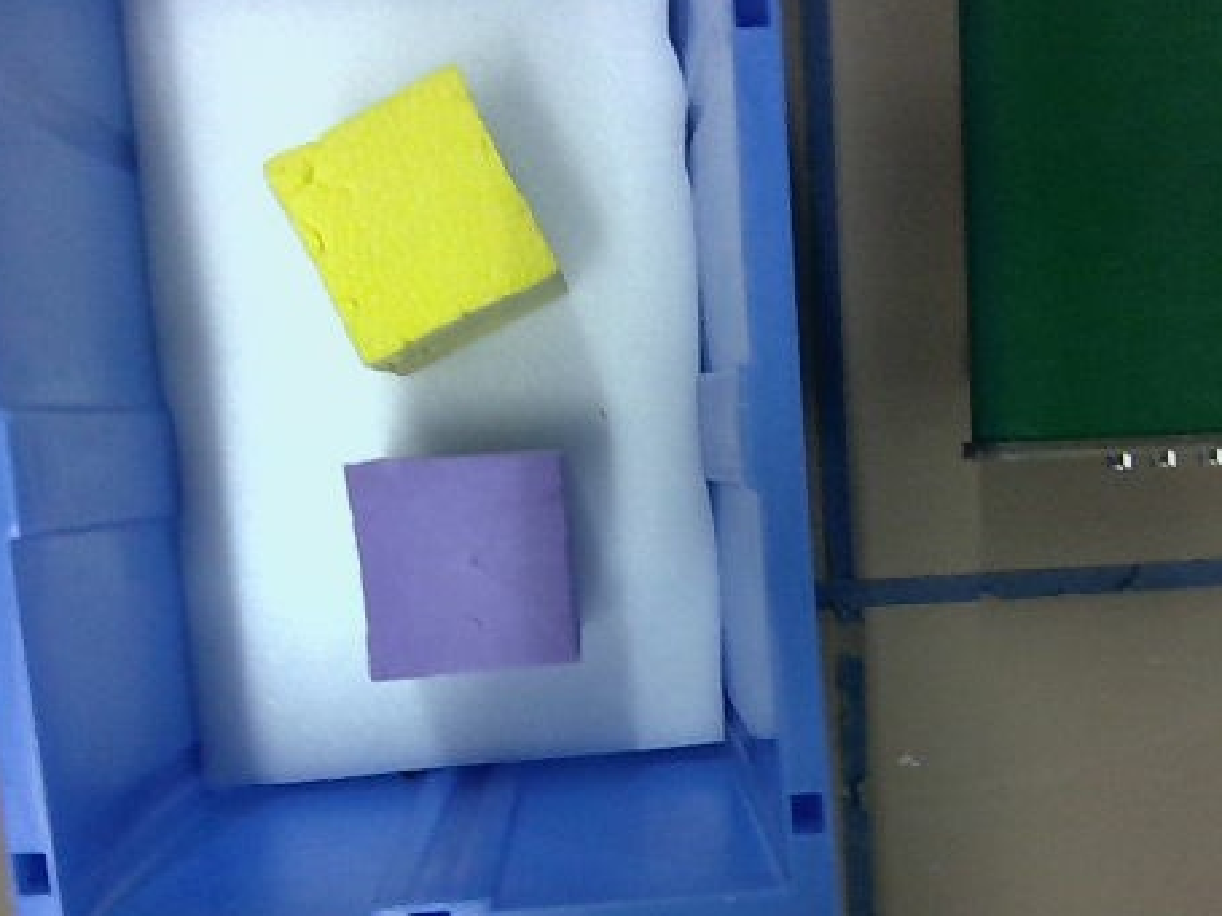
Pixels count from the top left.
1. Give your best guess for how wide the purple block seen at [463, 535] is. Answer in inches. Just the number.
2.2
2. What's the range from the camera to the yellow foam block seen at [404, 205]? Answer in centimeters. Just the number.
33.4
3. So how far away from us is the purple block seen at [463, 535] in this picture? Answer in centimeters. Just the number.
34.3
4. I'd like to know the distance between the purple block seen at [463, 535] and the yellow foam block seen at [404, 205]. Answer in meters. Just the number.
0.090
